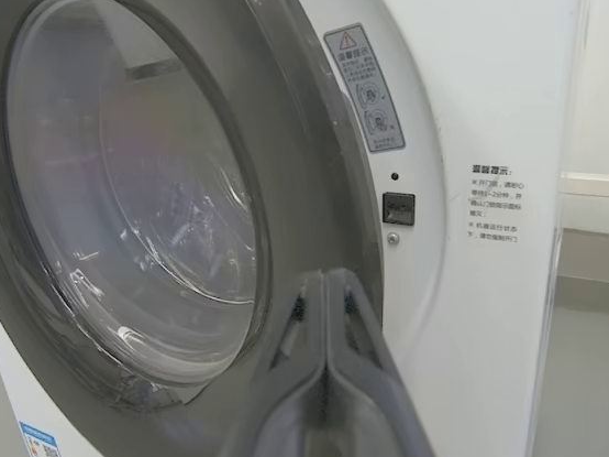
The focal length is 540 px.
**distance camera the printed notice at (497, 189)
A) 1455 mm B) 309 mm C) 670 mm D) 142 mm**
B

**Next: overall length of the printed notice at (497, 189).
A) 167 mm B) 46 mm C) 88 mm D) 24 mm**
B

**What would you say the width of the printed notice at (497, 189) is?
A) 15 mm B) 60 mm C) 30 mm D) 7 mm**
C

